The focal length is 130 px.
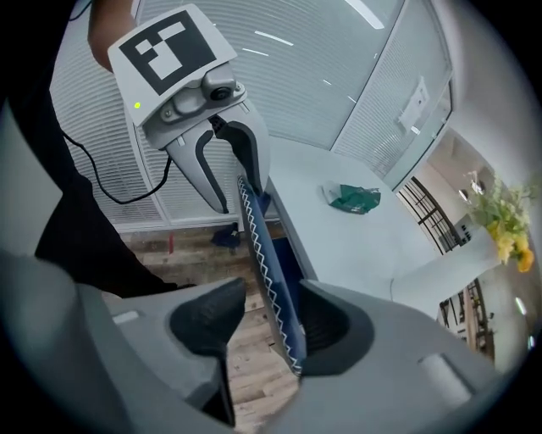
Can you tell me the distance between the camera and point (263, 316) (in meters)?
0.726

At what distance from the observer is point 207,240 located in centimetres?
95.2

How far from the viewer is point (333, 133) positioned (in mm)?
675

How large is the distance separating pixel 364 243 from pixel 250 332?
0.842 meters

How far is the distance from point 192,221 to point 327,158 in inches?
41.18

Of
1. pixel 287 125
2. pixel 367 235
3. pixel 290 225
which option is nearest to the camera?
pixel 290 225

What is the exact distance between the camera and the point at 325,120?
59.7 cm

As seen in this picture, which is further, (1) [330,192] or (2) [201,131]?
(1) [330,192]

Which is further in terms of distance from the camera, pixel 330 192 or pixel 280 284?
pixel 330 192

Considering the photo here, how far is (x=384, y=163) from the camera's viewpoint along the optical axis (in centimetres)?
105.8

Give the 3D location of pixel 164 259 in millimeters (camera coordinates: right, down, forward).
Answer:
(-780, 309, 740)

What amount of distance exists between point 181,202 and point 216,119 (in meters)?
0.855

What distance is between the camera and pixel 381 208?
1.481ft

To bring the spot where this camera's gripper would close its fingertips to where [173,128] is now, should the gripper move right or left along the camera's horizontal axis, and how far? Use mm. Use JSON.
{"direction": "left", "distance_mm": 83}

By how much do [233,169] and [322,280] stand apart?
2.306 ft

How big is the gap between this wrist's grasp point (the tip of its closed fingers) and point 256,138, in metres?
0.142

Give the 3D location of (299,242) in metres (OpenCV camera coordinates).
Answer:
(0.051, 0.048, 0.236)

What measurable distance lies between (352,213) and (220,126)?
15.04 inches

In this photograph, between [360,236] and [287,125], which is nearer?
[360,236]

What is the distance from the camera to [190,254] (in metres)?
0.838

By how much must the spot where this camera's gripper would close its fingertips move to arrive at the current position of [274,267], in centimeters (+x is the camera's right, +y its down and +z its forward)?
(0.9, -0.9, 0.1)

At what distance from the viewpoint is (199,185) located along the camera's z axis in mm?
121

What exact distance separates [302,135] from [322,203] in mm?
533

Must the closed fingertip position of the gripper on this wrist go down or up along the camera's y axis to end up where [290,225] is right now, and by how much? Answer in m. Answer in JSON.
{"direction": "up", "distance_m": 0.035}

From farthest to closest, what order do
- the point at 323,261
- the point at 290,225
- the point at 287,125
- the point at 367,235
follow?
1. the point at 287,125
2. the point at 367,235
3. the point at 290,225
4. the point at 323,261

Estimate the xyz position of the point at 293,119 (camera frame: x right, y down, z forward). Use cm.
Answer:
(10.9, -50.5, 55.8)

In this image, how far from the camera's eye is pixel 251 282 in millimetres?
854
